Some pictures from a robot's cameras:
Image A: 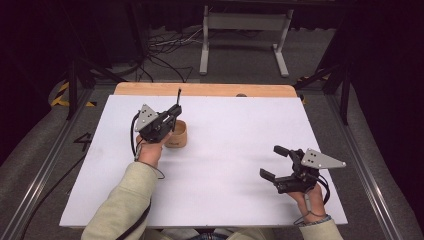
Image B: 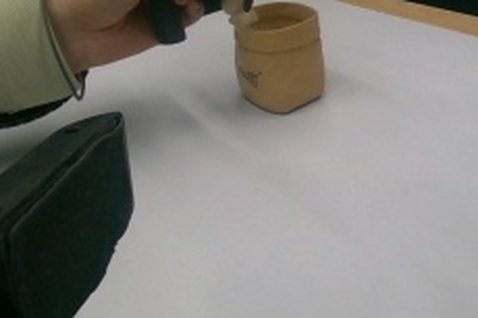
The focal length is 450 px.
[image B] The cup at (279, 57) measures 7.4 centimetres across.
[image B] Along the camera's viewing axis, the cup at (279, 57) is 37.1 centimetres out.
